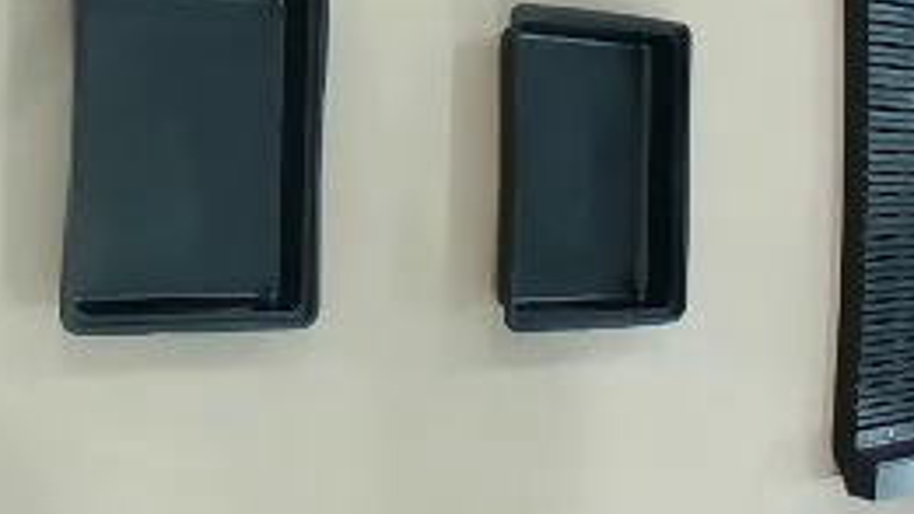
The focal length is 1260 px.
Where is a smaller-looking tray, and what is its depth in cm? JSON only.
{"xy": [590, 78], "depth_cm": 76.2}
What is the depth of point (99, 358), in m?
0.647
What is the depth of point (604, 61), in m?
0.766
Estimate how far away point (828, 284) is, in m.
0.872
